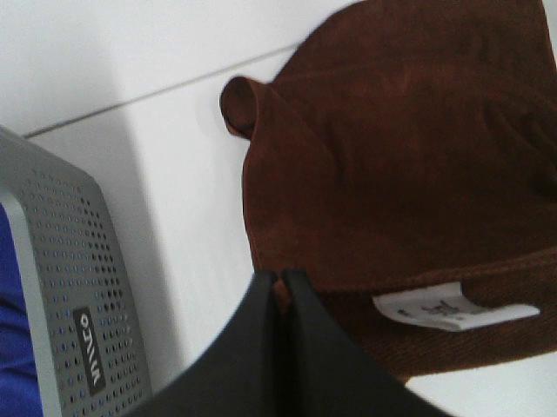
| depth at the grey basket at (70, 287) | 10.9 inches |
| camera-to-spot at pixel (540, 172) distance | 14.9 inches |
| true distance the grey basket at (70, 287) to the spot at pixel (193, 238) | 5.4 inches |
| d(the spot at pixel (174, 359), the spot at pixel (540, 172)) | 14.2 inches |
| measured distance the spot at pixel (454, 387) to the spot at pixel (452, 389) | 0.1 inches |
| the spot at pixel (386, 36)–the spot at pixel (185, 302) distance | 12.6 inches |
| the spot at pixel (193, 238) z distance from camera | 15.9 inches |
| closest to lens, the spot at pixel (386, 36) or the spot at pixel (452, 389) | the spot at pixel (452, 389) |
